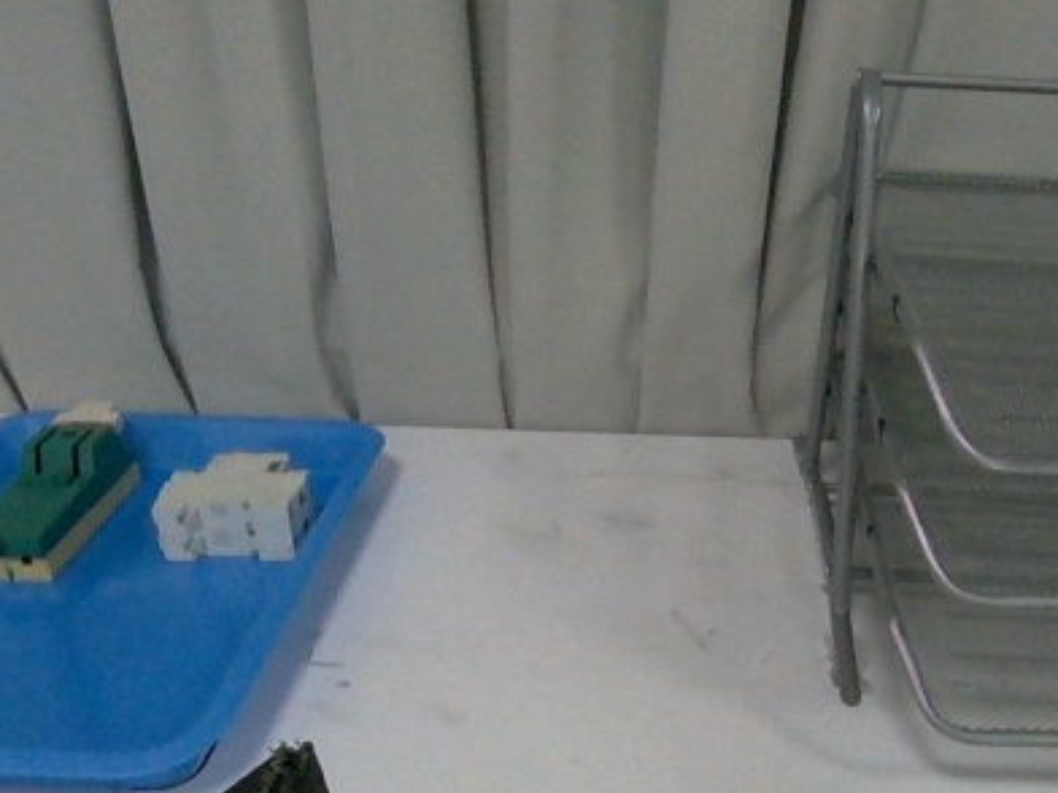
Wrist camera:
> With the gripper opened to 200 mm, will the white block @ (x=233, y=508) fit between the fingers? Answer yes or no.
Yes.
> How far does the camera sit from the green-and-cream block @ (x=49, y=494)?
~620 mm.
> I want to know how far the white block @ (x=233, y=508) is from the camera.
~604 mm.
